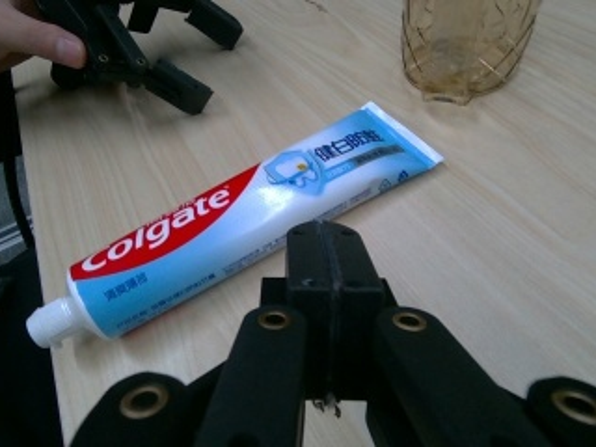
lens-to-cup at pixel (468, 47) distance = 21.9 cm.
the toothpaste tube at pixel (257, 224) z distance from camera = 18.6 cm.
the surface at (0, 41) depth value = 23.1 cm.
the surface at (334, 213) z-depth = 20.2 cm.
